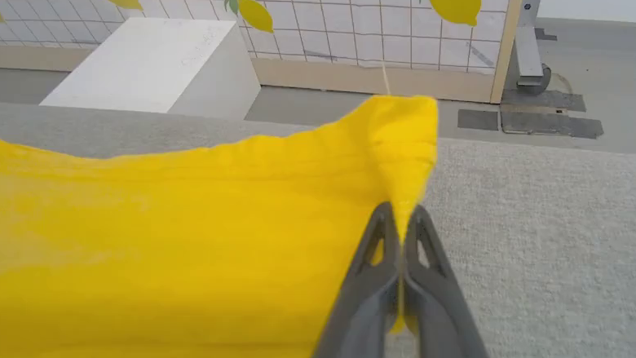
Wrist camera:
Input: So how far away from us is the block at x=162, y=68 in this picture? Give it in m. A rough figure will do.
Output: 0.69 meters
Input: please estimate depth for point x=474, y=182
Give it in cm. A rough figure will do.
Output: 17 centimeters
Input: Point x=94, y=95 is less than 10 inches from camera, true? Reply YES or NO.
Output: NO
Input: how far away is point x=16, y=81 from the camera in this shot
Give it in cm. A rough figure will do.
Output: 102 centimeters
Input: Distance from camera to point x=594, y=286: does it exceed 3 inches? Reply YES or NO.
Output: YES
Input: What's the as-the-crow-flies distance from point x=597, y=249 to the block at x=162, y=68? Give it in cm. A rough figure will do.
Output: 68 centimeters
